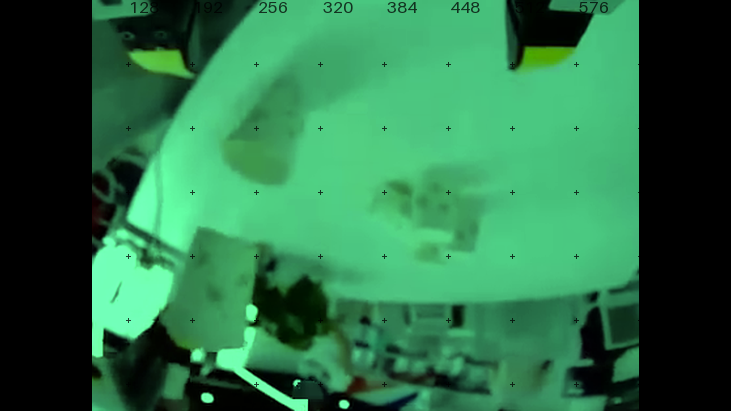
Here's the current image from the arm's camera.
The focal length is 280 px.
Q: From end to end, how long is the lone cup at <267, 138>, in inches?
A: 4
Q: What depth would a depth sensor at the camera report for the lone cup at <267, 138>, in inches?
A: 9
